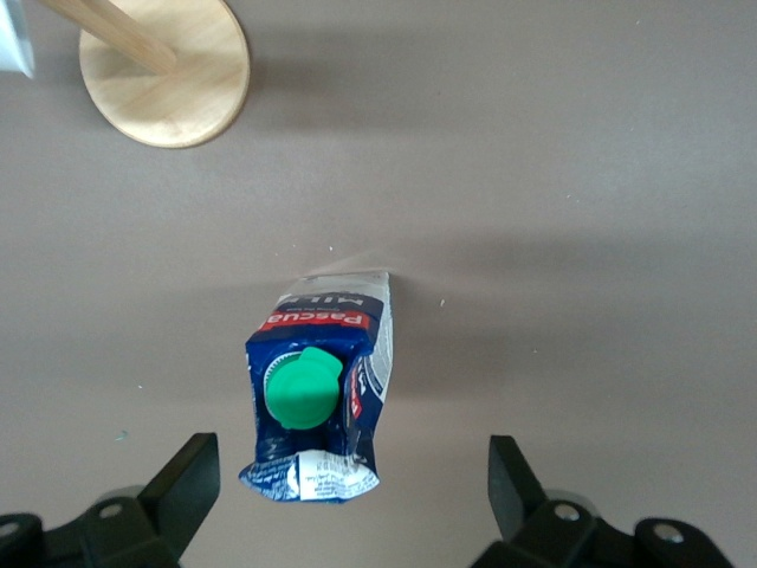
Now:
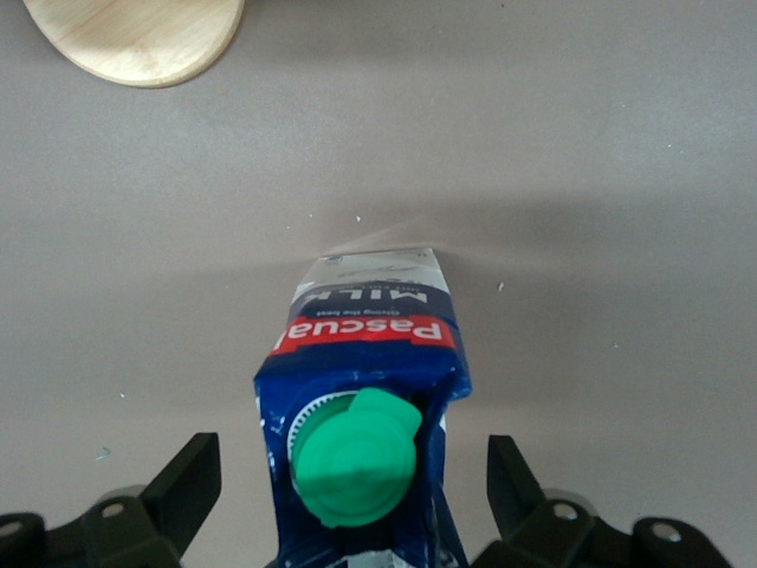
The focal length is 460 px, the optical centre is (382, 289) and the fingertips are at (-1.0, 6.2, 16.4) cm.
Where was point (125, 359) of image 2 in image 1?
[144, 356]
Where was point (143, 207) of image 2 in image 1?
[165, 237]
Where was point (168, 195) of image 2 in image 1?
[184, 228]
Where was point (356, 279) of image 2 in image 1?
[320, 292]
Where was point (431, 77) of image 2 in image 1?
[386, 143]
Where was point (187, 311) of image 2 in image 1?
[195, 319]
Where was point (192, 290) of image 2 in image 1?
[200, 302]
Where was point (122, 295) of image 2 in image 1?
[144, 305]
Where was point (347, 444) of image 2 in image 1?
[297, 379]
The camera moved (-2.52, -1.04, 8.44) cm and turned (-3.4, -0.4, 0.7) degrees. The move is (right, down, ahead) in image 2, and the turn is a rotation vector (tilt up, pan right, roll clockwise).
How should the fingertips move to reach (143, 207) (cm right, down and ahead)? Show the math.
Match in image 1: (165, 237)
Lens distortion: small
Corrected for the turn = (165, 237) rotated by (3.4, 0.4, -0.7) degrees = (166, 212)
Disparity in x = 166 - 143 = 23 px
Pixels from centre = 166 - 382 = -216 px
Depth = (focal length × move right - pixels from centre × move ahead) / disparity = (460 × (-2.52) - (-216) × 8.44) / 23 = (-1159.2 - (-1823.04)) / 23 = 663.84 / 23 = 28.9 cm
Right of the camera = (x - centre x) × depth / focal length = (143 - 382) × 28.9 / 460 = -15.0 cm
Down from the camera = (y - centre y) × depth / focal length = (207 - 289) × 28.9 / 460 = -5.2 cm
From the fingertips = (right, down, depth) - fingertips = (-15.0, -5.2, 28.9) - (-1.0, 6.2, 16.4) = (-14.0, -11.4, 12.5) cm
Between the fingers? no
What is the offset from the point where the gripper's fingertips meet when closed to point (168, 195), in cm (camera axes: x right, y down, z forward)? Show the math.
Match in image 1: (184, 228)
Lens distortion: small
Corrected for the turn = (184, 228) rotated by (3.4, 0.4, -0.7) degrees = (185, 203)
Disparity in x = 185 - 168 = 17 px
Pixels from centre = 185 - 382 = -197 px
Depth = (focal length × move right - pixels from centre × move ahead) / disparity = (460 × (-2.52) - (-197) × 8.44) / 17 = (-1159.2 - (-1662.68)) / 17 = 503.48 / 17 = 29.6 cm
Right of the camera = (x - centre x) × depth / focal length = (168 - 382) × 29.6 / 460 = -13.8 cm
Down from the camera = (y - centre y) × depth / focal length = (195 - 289) × 29.6 / 460 = -6.0 cm
From the fingertips = (right, down, depth) - fingertips = (-13.8, -6.0, 29.6) - (-1.0, 6.2, 16.4) = (-12.8, -12.2, 13.2) cm
Between the fingers? no
